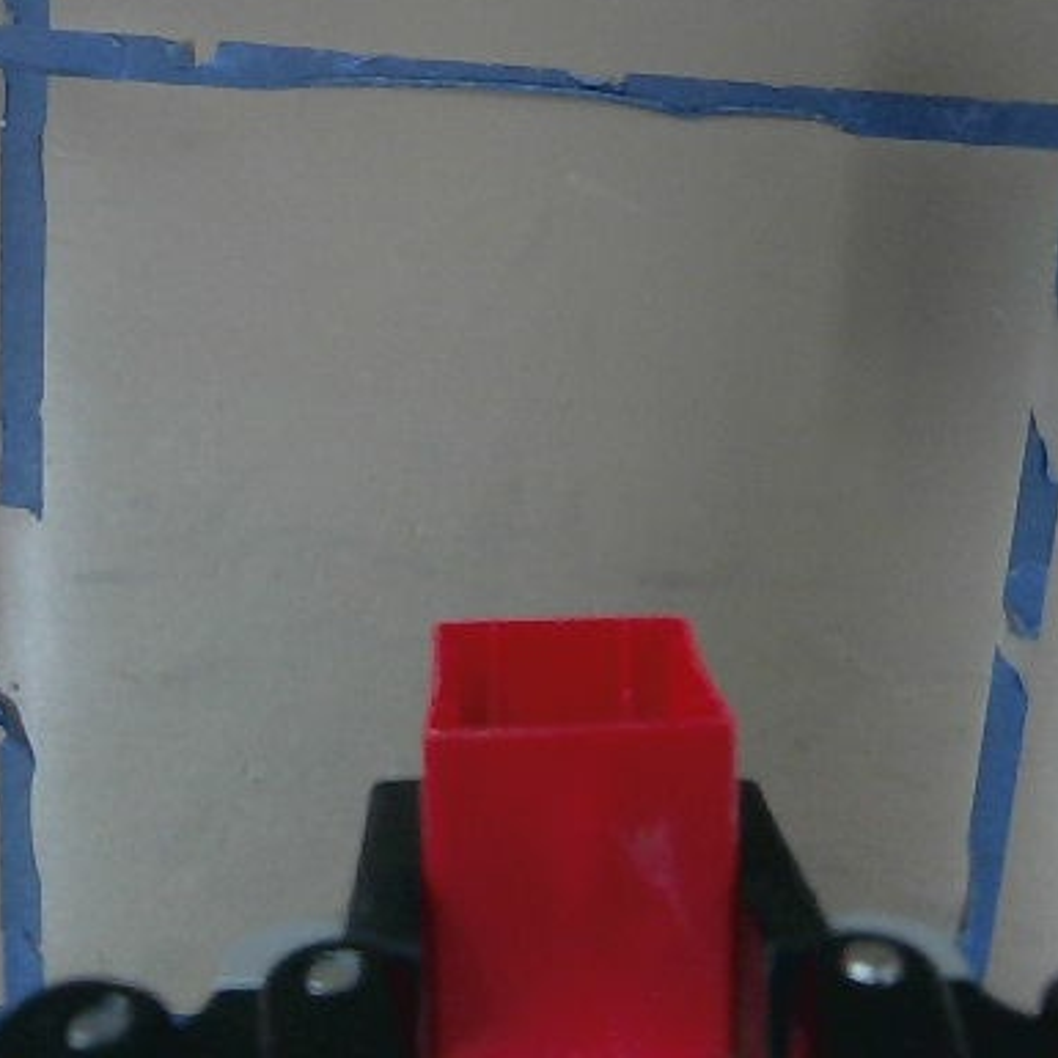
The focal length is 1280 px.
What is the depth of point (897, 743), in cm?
31.2
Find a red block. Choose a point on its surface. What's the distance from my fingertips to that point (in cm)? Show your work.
Where the fingertips would meet: pixel (564, 858), depth ~ 16.0 cm
Red block: pixel (578, 784), depth ~ 12.5 cm
Forward = object depth - fingertip depth = 12.5 - 16.0 = -3.5 cm
Right of the fingertips ~ -0.1 cm
Down from the fingertips ~ -2.0 cm
Straight-line distance = sqrt(forward**2 + right**2 + down**2) = sqrt((-3.5)**2 + (-0.1)**2 + (-2.0)**2) = 4.0 cm
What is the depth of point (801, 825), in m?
0.316
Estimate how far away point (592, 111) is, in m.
0.282
